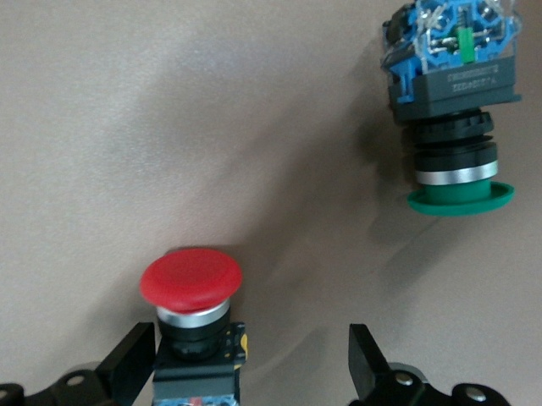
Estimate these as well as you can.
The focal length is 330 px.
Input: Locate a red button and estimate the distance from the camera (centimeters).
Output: (192, 292), 12.7 centimetres
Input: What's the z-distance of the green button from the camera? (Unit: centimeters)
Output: 11.7 centimetres
